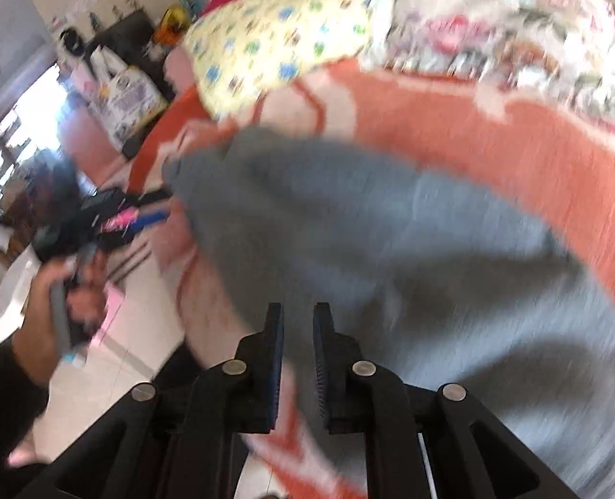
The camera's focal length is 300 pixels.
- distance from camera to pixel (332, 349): 90mm
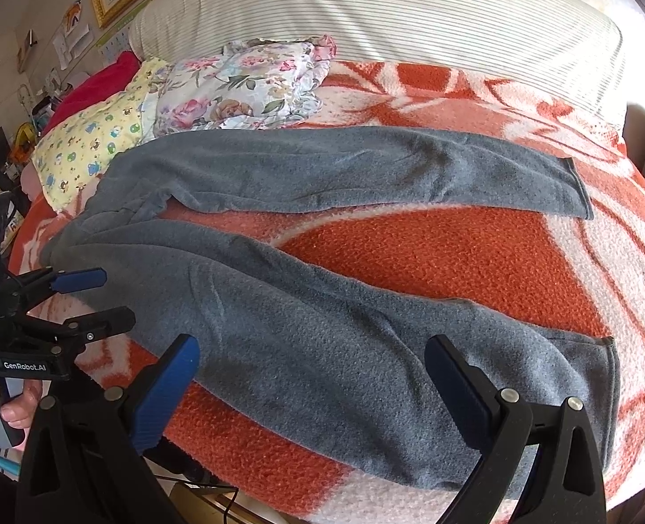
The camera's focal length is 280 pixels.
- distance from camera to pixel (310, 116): 450mm
